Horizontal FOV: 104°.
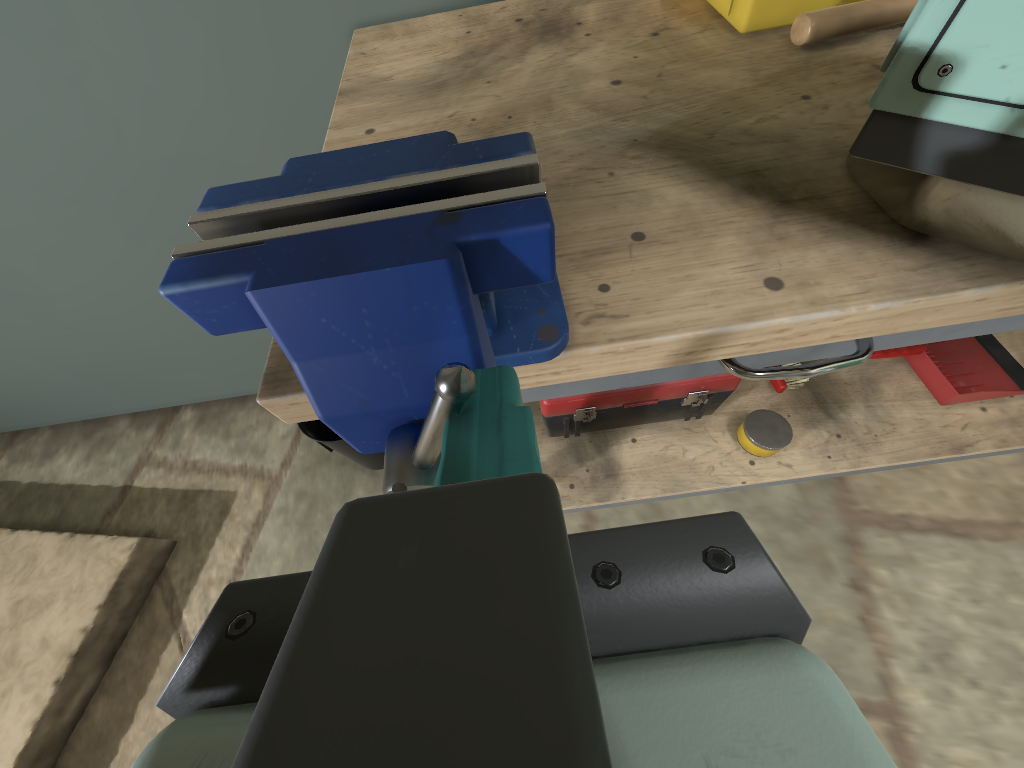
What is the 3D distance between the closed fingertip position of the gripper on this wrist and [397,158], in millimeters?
107

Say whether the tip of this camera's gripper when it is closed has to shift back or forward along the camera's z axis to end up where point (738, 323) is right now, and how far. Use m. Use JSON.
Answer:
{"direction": "forward", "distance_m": 0.096}

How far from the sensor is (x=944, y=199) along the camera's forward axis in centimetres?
25.4

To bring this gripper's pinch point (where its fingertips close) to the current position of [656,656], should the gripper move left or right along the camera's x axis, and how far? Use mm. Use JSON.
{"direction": "right", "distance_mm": 26}

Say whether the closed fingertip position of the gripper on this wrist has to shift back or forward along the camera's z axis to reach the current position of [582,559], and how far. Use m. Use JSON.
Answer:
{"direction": "back", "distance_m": 0.091}

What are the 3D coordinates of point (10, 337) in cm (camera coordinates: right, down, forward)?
(-133.7, -12.4, 106.5)

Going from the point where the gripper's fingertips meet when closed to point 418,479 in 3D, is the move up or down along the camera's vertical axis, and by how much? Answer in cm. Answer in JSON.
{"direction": "down", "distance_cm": 3.3}

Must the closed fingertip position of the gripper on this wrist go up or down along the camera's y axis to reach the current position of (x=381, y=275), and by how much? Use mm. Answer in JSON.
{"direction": "up", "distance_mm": 42}

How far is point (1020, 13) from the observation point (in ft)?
0.560

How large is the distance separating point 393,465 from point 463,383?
0.238 ft

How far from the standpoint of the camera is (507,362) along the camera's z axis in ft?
0.817

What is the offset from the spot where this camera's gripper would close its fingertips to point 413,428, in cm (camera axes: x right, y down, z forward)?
(-3.6, 1.4, 1.5)

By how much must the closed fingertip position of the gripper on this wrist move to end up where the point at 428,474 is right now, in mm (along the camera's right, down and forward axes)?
(-28, 32, 6)

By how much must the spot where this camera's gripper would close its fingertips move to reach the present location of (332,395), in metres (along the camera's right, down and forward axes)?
(-0.067, -0.001, 0.005)

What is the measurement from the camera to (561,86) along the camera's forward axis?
43.9 centimetres

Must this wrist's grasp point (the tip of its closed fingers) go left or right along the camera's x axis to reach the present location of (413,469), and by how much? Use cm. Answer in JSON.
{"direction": "left", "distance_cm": 3.4}

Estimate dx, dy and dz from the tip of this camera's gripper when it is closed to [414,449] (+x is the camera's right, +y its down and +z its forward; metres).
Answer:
(-0.032, 0.021, 0.003)

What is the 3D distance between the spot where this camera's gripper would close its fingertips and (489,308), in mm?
91
